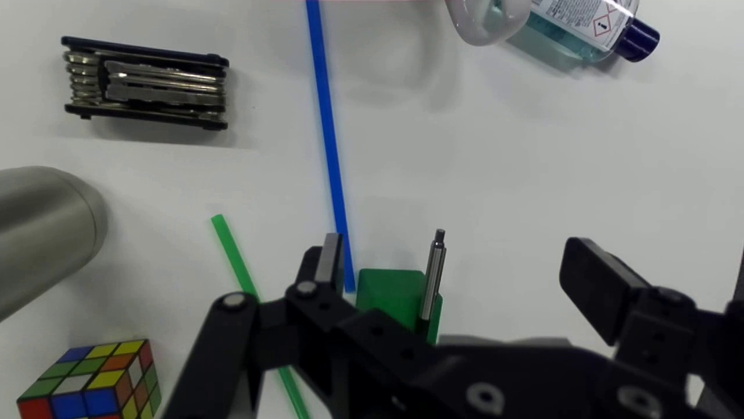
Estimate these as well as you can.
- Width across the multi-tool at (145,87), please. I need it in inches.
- Approximately 1.6in
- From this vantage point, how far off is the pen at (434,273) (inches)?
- Approximately 9.9in
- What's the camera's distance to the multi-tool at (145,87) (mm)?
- Approximately 224mm
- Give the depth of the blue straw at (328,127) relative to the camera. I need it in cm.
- Approximately 27.4cm
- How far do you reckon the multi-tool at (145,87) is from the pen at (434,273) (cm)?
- Approximately 20.1cm
